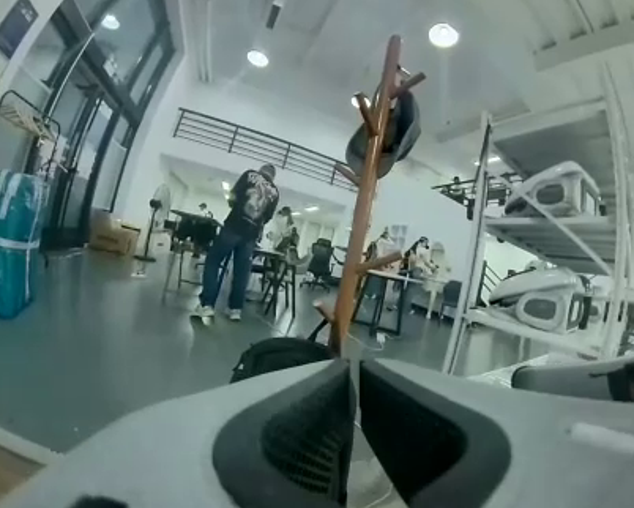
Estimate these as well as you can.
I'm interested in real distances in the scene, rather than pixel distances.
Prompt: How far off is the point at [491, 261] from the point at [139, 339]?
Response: 5.36 m

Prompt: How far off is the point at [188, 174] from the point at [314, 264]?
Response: 3.69 m

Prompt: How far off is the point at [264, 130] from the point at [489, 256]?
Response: 6.02 m

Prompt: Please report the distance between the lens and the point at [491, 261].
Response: 3.97 m

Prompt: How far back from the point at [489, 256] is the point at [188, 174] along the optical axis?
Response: 1.29 m

